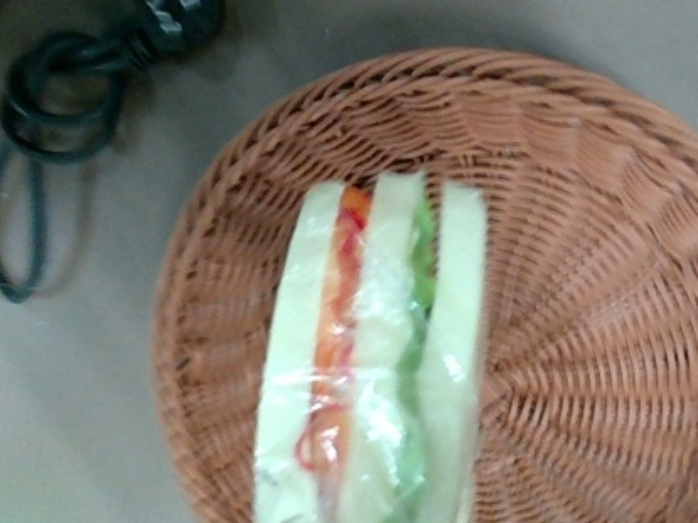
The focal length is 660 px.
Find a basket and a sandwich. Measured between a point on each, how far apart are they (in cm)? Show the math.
Basket: at (641, 370), depth: about 28.8 cm
Sandwich: at (375, 387), depth: about 12.1 cm
Offset across the image: about 10.1 cm
Depth offset = 28.8 - 12.1 = 16.7 cm
Distance = sqrt(offset across the image^2 + depth offset^2) = sqrt(10.1^2 + 16.7^2) = 19.5 cm
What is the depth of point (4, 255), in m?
0.388
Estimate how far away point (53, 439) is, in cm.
41.3
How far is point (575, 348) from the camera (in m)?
0.293
